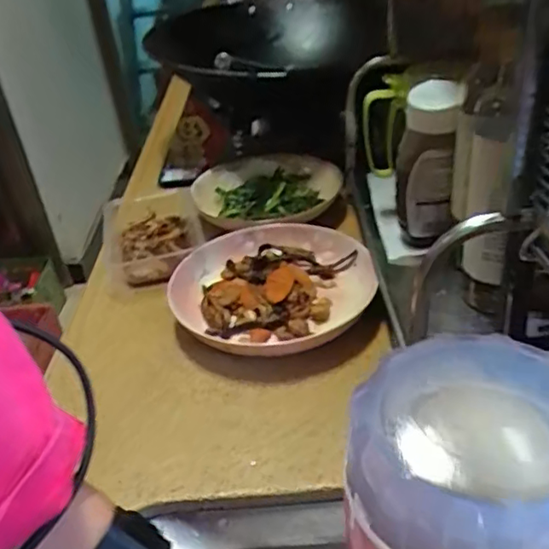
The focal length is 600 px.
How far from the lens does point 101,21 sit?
2346 mm

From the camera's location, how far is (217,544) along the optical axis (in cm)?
45.2

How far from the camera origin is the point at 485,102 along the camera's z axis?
490 mm

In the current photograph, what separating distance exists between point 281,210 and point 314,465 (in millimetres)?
360

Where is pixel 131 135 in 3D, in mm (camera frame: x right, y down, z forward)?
(-572, -555, 2413)

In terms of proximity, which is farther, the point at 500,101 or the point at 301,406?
the point at 301,406

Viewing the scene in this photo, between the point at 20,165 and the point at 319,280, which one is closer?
the point at 319,280

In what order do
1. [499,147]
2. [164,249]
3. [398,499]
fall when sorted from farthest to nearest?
[164,249] > [499,147] > [398,499]

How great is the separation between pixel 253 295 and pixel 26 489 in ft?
1.205

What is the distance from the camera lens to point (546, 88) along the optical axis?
32.6cm

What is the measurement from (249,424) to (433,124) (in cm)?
32.3

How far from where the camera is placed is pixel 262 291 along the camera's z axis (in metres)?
0.608

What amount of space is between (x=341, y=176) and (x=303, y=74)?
0.139m

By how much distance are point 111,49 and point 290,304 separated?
207.5 centimetres

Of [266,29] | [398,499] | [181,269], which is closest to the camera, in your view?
[398,499]

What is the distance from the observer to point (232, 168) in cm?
86.8

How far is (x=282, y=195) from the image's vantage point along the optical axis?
768mm

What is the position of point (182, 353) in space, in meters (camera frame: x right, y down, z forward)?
(-0.090, 0.077, 0.587)

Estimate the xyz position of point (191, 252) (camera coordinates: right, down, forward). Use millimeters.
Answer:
(-92, -24, 663)

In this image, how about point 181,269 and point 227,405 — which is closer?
point 227,405

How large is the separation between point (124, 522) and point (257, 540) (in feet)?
0.568

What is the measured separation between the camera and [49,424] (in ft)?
0.951

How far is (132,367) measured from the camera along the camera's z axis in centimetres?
57.2
